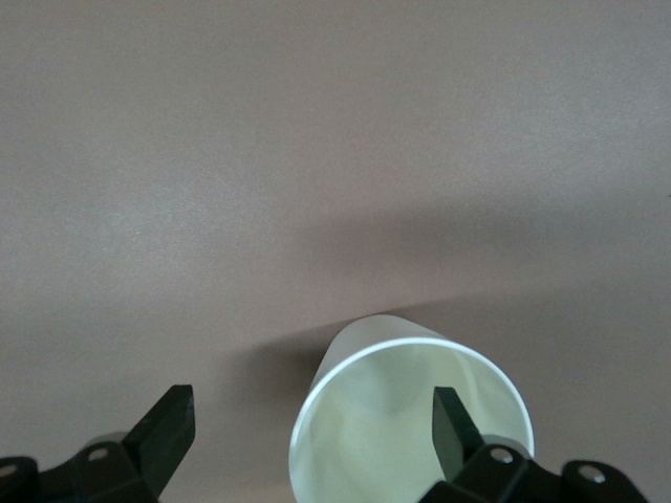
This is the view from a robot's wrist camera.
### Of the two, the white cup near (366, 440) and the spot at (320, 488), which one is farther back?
white cup near (366, 440)

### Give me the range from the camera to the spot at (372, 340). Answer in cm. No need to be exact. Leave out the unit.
14

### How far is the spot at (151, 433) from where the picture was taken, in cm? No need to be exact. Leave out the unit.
12

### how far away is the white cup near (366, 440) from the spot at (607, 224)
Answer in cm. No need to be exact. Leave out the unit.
16

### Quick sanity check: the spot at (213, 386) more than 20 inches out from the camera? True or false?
False.

